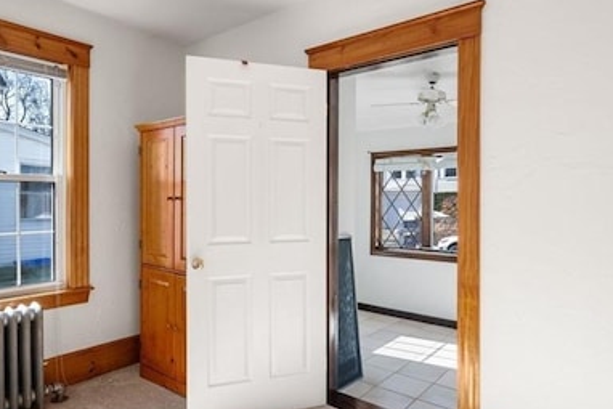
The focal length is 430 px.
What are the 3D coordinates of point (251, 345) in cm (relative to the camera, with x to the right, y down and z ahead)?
(-34, 86, 262)

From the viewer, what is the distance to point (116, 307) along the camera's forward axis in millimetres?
3338

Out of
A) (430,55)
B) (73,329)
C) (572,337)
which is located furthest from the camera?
(73,329)

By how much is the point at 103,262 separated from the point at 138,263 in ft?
0.98

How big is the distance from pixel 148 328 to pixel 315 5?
258cm

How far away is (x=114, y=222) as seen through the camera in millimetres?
3324

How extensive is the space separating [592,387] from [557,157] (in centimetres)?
103

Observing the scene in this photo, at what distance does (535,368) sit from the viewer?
2.04m

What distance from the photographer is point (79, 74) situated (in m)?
3.07

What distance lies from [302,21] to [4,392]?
2945mm

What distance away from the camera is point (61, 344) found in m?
3.01

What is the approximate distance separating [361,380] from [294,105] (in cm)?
211

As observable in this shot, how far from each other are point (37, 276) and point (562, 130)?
331cm

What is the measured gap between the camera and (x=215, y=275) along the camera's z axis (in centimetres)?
255

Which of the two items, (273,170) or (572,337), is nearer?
(572,337)

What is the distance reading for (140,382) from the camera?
3.09 meters

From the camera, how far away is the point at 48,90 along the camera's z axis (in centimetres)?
301

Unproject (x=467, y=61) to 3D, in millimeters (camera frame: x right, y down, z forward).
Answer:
(833, -740, 2216)

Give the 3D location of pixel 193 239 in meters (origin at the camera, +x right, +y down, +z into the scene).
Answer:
(-0.67, 0.21, 2.51)

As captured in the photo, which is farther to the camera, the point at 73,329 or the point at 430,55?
the point at 73,329

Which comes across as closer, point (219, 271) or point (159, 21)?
point (219, 271)

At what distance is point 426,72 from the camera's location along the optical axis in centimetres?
396

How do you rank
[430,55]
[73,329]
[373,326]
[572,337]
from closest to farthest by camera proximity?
[572,337] < [430,55] < [73,329] < [373,326]
